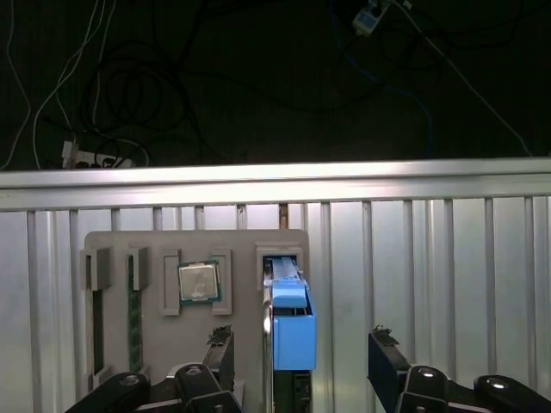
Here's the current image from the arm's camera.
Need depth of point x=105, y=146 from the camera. Point x=105, y=146 sits about 113.6 centimeters away.
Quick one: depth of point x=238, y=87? 113.1 centimeters from the camera.
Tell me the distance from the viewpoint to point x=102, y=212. I'd say 31.9 centimeters.
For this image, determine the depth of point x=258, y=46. Approximately 112.8 centimeters.
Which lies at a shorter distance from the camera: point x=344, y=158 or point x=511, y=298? Point x=511, y=298 is nearer the lens.
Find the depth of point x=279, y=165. I'd say 32.3 centimeters.
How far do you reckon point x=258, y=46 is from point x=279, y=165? Roughly 95.0 centimeters in a straight line.
